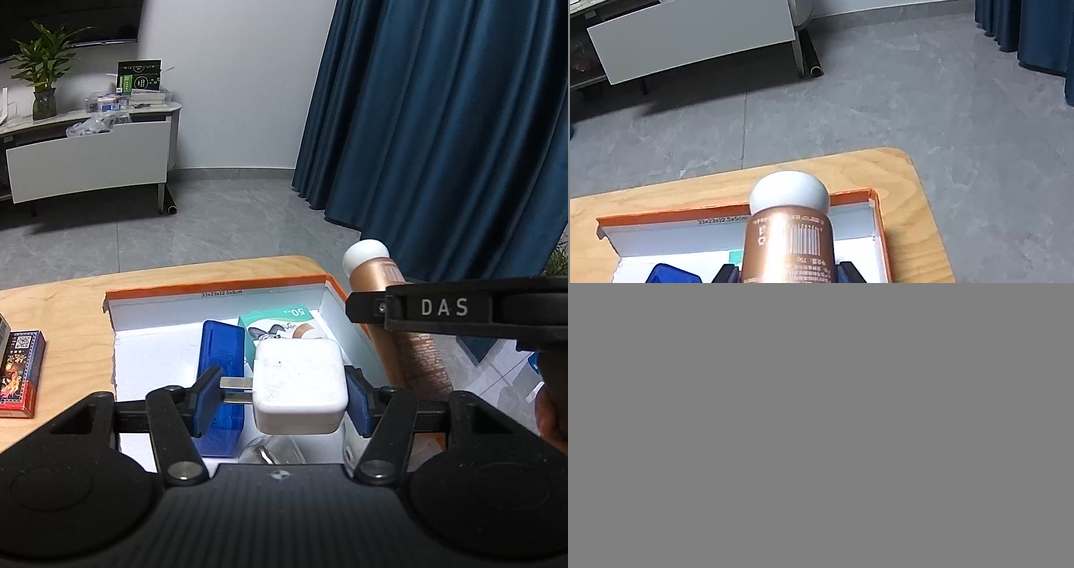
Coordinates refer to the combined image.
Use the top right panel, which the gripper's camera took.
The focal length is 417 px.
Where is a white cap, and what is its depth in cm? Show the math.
Pixel: (788, 192)
Opposite edges: (751, 193), (827, 191)
Apparent span = √((827 − 751)² + (193 − 191)²) = 76 px
Actual span ≈ 2.9 cm
Depth = focal length × actual span / apparent span = 417 × 2.9 / 76 = 15.9 cm
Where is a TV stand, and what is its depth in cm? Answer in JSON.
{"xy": [691, 29], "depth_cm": 114.3}
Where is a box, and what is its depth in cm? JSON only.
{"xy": [860, 197], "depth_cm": 29.6}
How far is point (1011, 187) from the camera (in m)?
0.832
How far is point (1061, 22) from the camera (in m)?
1.004
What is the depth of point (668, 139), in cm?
125.9
